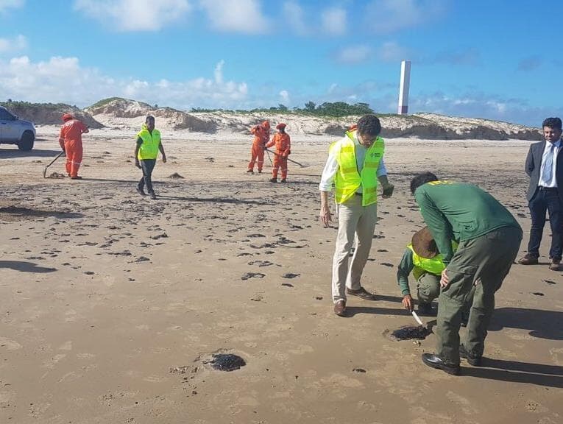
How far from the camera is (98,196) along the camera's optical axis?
11.2 metres

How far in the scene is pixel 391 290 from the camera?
5906 mm

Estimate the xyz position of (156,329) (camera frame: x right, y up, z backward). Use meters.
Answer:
(-1.05, -0.99, -4.62)

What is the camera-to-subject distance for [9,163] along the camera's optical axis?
16797mm

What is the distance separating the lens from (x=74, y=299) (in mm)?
5223

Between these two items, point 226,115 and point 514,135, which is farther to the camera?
point 514,135

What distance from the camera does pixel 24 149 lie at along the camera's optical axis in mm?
20453

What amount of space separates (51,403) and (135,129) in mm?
32389

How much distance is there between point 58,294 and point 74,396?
1975mm

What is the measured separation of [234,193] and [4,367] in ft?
28.5

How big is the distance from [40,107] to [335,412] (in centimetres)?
3611

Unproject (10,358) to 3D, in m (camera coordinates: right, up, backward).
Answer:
(-1.99, -1.07, -4.02)

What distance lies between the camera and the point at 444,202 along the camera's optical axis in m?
3.91

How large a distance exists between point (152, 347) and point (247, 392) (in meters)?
1.00

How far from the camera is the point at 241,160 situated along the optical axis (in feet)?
67.2

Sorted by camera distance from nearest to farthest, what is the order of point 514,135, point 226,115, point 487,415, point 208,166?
point 487,415 < point 208,166 < point 226,115 < point 514,135

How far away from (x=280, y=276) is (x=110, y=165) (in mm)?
12314

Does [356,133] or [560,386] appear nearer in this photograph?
[560,386]

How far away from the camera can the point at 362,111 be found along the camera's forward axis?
47375 millimetres

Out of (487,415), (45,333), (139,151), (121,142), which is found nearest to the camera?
(487,415)

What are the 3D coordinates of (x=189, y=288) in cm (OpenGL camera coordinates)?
(-95, -79, -564)

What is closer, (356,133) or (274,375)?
(274,375)

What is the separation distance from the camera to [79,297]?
208 inches
